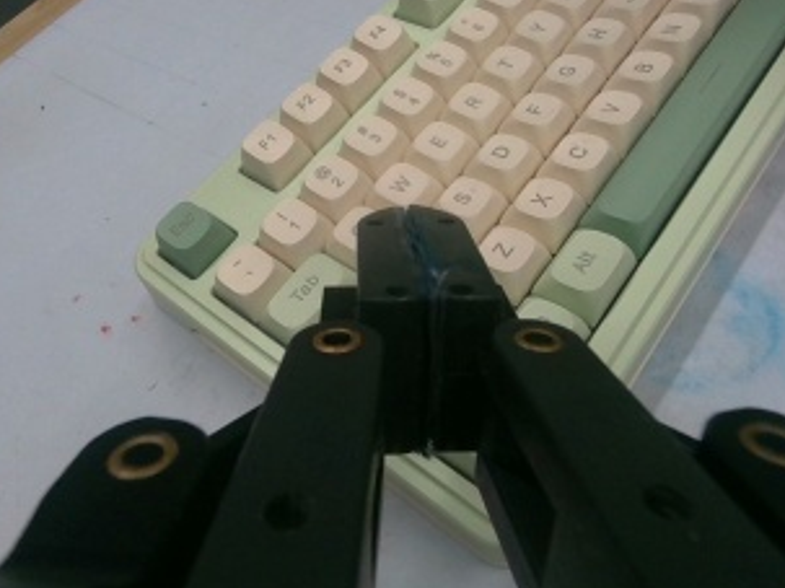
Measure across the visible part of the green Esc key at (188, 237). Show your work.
Physical span ≈ 1.9 cm
Edges: (167, 259), (211, 215)
Apparent span = √((211 - 167)² + (259 - 215)²) = 62 px
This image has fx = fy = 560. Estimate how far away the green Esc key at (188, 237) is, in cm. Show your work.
Depth = focal length × physical span / apparent span = 560 × 1.9 / 62 = 17.2 cm
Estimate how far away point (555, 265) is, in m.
0.14
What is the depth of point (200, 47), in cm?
29.2
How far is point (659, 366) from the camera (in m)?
0.15
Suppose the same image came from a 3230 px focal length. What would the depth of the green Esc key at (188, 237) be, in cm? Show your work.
Depth = focal length × physical span / apparent span = 3230 × 1.9 / 62 = 99.0 cm
